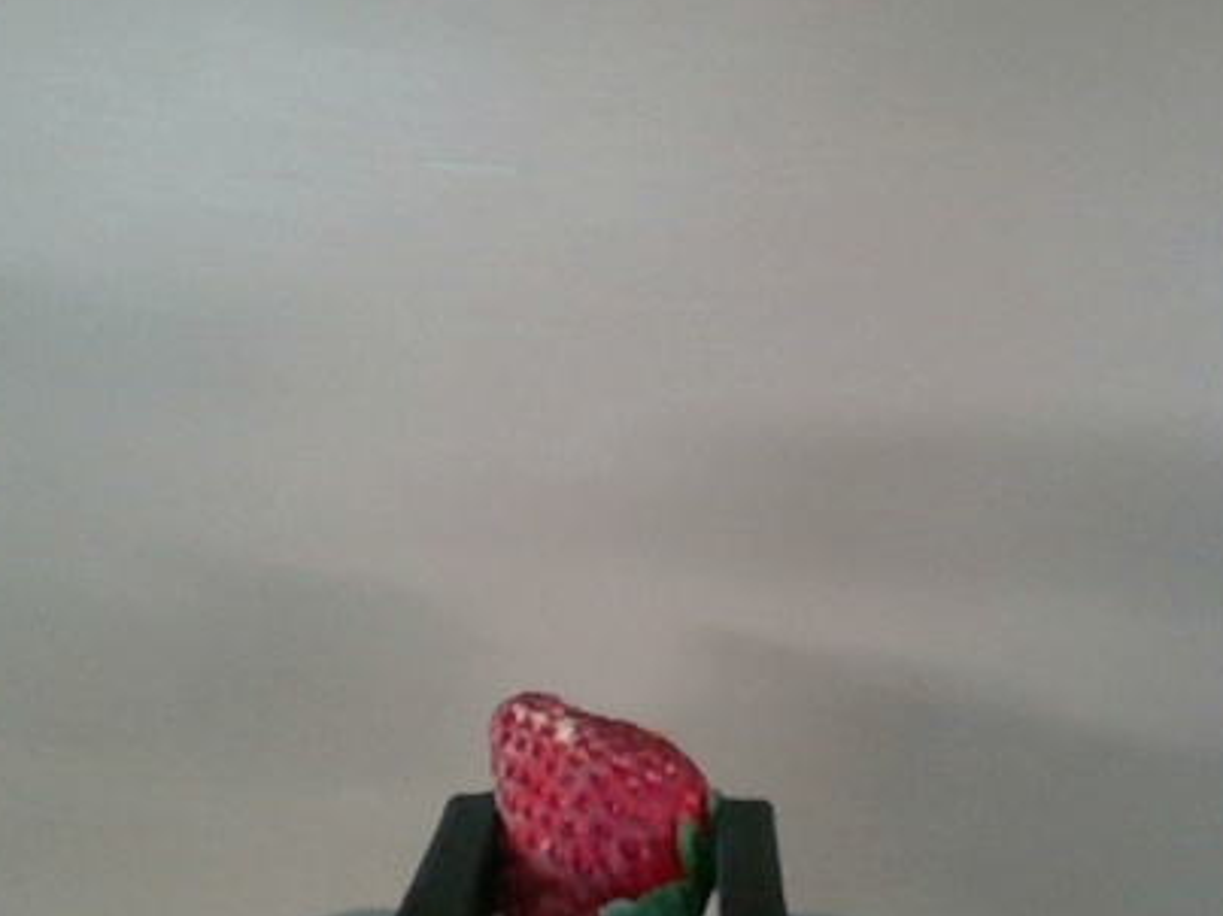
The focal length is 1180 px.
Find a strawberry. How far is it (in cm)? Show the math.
Location: (602, 802)
Opposite edges: (504, 845), (710, 828)
Size in the image = √((710 - 504)² + (845 - 828)²) = 207 px
Physical size ≈ 2.6 cm
Depth = focal length × physical size / size in the image = 1180 × 2.6 / 207 = 14.8 cm
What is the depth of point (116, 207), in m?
0.246
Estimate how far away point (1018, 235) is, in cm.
23.8
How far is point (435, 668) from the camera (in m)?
0.256
